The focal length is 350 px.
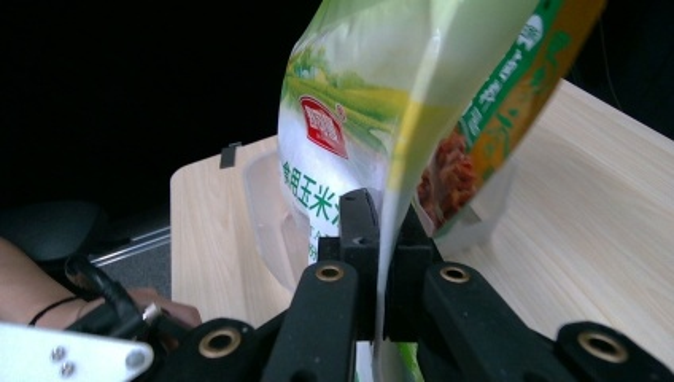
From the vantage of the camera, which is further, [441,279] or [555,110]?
[555,110]

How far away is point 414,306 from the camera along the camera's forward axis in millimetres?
77

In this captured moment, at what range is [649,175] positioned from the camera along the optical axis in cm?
38.3

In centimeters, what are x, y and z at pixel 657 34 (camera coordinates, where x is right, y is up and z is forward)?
(101.9, 49.8, 109.6)

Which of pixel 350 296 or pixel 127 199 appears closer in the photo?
pixel 350 296

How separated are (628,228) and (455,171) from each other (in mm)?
195

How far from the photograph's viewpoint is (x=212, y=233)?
1.377 feet

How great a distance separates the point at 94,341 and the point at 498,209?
311 millimetres

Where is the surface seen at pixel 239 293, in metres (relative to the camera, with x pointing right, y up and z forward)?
(-0.101, -0.106, 0.358)

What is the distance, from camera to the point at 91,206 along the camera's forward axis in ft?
1.338

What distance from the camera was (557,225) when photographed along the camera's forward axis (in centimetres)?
35.8

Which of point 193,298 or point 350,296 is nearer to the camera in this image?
point 350,296

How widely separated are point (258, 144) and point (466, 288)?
493 millimetres

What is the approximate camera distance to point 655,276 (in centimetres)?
30.9

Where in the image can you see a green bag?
[374,102]

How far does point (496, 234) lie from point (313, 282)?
0.341 meters

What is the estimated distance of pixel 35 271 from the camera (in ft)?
1.029

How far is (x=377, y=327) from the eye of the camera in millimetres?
80
